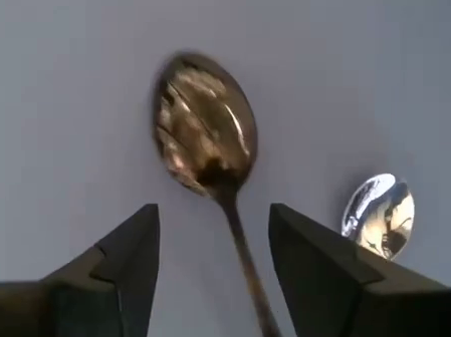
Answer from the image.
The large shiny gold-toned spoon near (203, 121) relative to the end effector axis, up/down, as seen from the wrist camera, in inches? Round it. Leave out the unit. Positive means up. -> 1
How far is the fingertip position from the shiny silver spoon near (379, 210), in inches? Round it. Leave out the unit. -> 4
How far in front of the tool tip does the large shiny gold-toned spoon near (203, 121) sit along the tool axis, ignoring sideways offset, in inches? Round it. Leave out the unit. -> 2
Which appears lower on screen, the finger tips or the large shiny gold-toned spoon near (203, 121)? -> the finger tips
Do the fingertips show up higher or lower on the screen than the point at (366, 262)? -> higher
